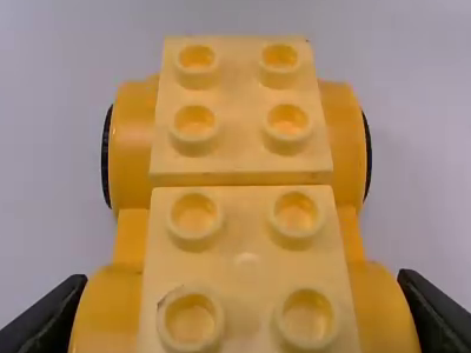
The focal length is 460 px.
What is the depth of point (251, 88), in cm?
9.2
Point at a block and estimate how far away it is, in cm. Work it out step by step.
Location: (246, 324)
Opposite edges: (143, 295), (351, 295)
Apparent span = 351 - 143 = 208 px
Real span ≈ 3.1 cm
Depth = focal length × real span / apparent span = 460 × 3.1 / 208 = 6.9 cm
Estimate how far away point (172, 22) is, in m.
0.172
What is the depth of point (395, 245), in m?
0.119
